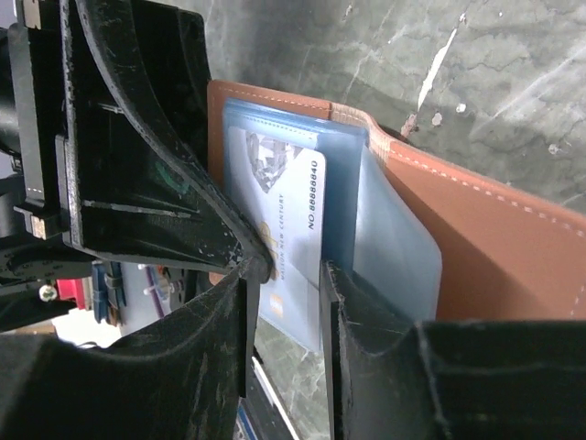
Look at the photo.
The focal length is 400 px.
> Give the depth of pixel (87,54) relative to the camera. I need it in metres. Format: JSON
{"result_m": 0.143}
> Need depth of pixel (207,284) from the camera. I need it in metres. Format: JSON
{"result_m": 0.332}
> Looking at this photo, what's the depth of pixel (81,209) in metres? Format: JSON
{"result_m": 0.160}
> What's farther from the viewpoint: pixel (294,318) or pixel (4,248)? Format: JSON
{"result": "pixel (4,248)"}
